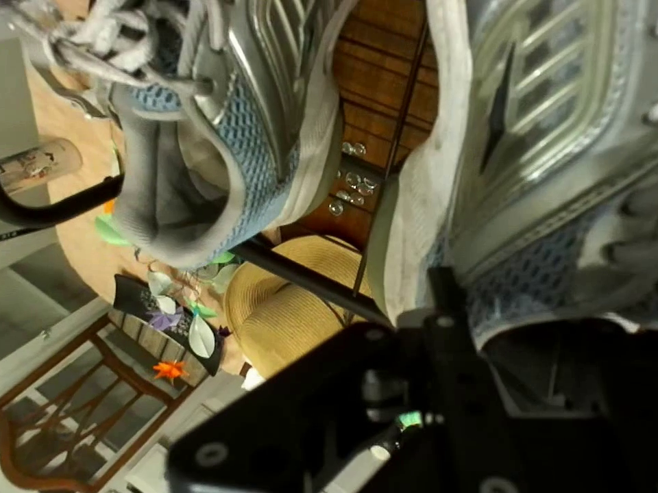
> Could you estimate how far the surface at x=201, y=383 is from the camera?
1957mm
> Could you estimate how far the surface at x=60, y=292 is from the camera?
2251mm
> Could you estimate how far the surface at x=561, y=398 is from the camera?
96mm
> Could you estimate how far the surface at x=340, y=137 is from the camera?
270mm
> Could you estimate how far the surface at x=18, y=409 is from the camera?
1748mm
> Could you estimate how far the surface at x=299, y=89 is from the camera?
204mm
